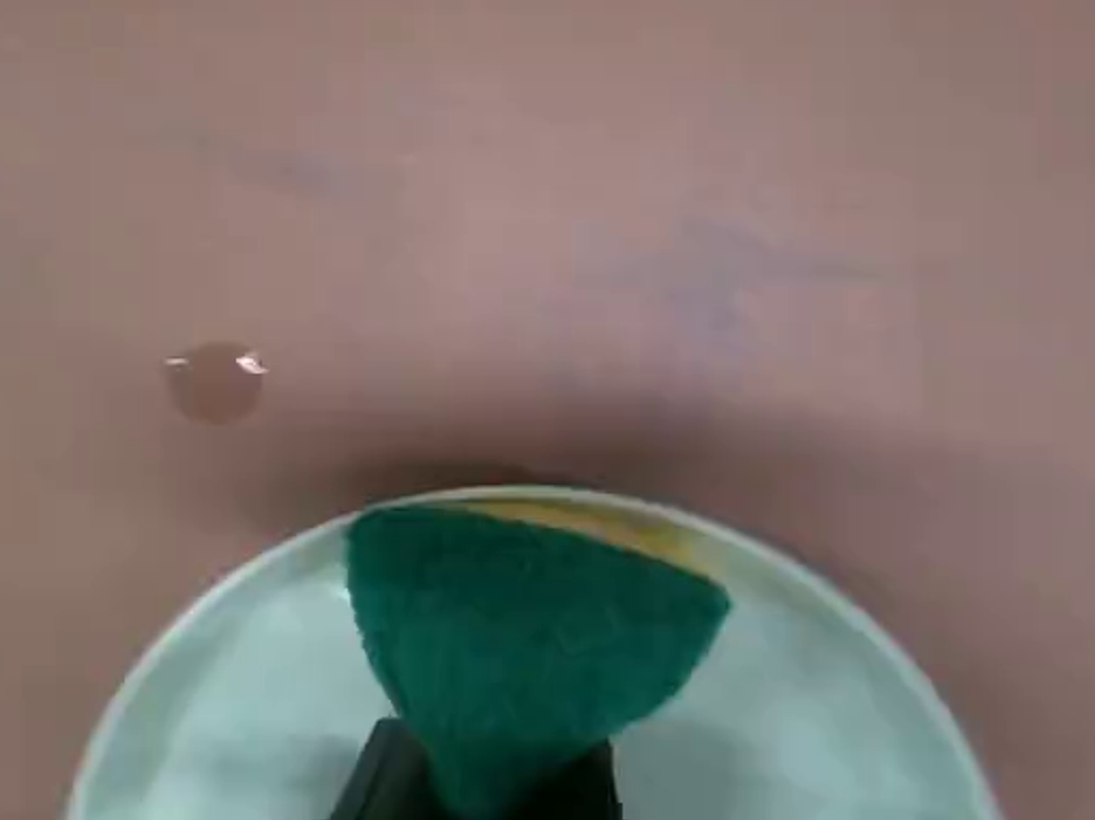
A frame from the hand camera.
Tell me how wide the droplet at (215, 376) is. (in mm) ~20mm
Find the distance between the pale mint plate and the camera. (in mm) ~164mm
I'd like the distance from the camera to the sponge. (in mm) ~129mm
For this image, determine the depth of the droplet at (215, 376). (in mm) ~165mm
